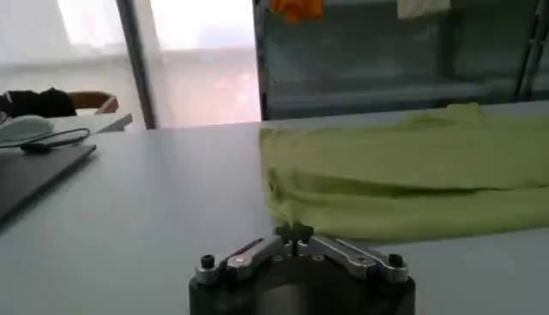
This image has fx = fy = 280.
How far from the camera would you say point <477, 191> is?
roughly 27.9 cm
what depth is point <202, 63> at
roughly 159.0 cm
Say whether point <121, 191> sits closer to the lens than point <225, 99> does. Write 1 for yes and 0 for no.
1
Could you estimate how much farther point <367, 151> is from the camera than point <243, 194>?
roughly 8.2 cm
